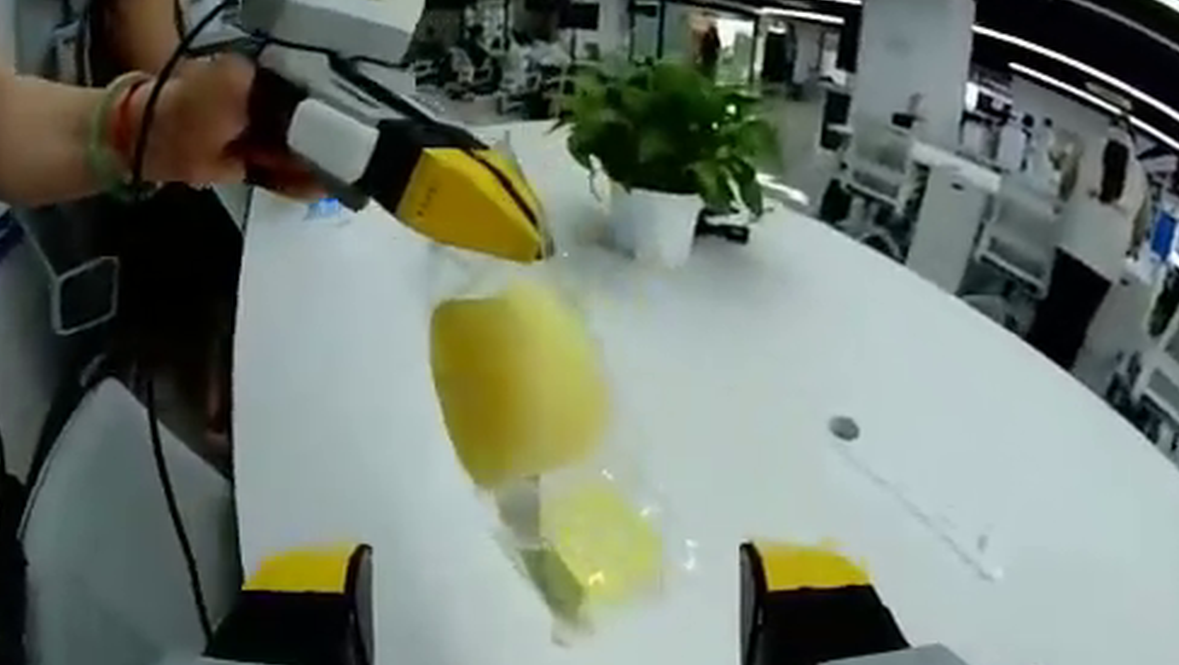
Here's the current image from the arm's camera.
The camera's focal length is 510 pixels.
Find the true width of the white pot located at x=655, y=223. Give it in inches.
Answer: The white pot located at x=655, y=223 is approximately 5.3 inches in width.
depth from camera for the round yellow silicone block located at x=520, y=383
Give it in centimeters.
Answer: The round yellow silicone block located at x=520, y=383 has a depth from the camera of 17.3 centimeters.
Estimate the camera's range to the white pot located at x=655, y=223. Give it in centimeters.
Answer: The camera is separated from the white pot located at x=655, y=223 by 77.4 centimeters.
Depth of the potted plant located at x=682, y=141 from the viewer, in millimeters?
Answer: Looking through the camera, the potted plant located at x=682, y=141 is about 681 millimeters away.
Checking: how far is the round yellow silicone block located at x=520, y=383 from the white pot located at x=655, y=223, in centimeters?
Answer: A string stretched from the round yellow silicone block located at x=520, y=383 to the white pot located at x=655, y=223 would measure 65.0 centimeters.
